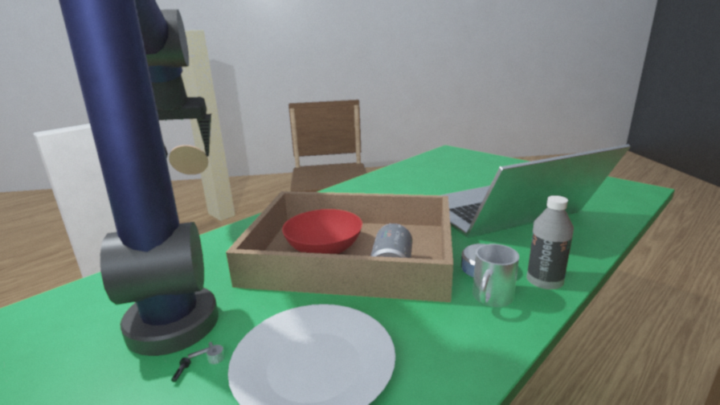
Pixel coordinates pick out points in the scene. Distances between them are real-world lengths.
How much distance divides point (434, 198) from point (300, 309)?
424mm

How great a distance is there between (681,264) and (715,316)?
0.45 metres

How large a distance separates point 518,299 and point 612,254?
0.895ft

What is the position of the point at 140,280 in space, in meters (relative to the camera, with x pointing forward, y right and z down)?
(0.592, -0.308, 0.110)

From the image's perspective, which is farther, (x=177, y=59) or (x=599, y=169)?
(x=599, y=169)

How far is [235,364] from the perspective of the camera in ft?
1.90

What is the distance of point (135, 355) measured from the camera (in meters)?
0.63

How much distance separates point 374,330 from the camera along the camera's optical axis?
0.64m

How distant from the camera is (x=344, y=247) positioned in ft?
2.75

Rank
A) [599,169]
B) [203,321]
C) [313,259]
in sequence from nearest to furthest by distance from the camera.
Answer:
[203,321] → [313,259] → [599,169]

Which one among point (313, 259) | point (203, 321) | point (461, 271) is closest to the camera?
point (203, 321)

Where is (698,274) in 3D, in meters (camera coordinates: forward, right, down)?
(2.195, 1.763, 0.374)

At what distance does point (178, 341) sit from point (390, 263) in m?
0.35

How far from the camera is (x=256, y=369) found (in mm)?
585

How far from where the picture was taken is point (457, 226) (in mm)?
961

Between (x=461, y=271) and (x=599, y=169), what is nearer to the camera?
(x=461, y=271)

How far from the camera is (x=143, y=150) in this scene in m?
0.56

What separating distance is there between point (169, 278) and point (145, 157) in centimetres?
17.3

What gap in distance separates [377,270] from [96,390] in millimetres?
437

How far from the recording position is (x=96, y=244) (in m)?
1.73

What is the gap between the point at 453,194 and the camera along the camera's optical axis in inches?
44.81

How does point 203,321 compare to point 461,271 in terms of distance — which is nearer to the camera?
point 203,321

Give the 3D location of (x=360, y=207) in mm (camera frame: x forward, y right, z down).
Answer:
(999, 1, 12)
